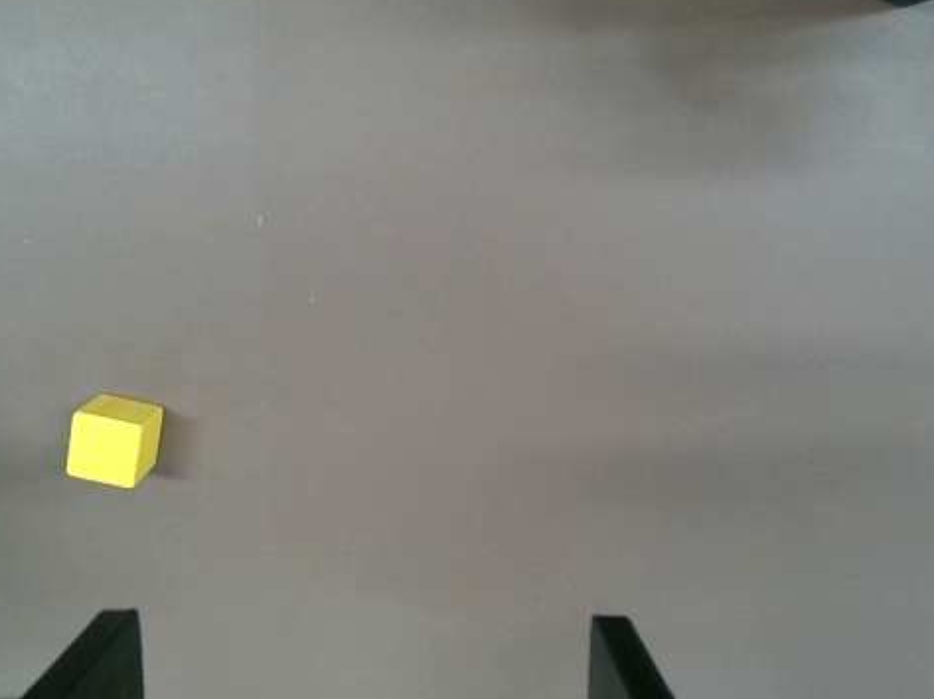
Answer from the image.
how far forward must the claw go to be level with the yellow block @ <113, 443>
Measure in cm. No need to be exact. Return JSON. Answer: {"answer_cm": 37}
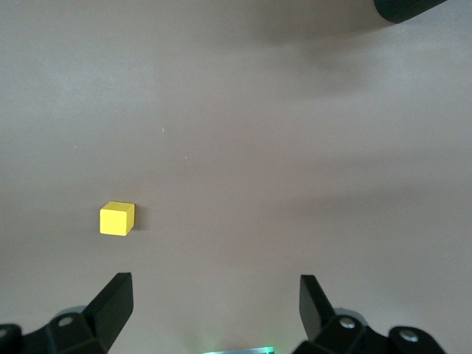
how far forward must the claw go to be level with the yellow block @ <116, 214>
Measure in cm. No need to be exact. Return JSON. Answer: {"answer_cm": 36}
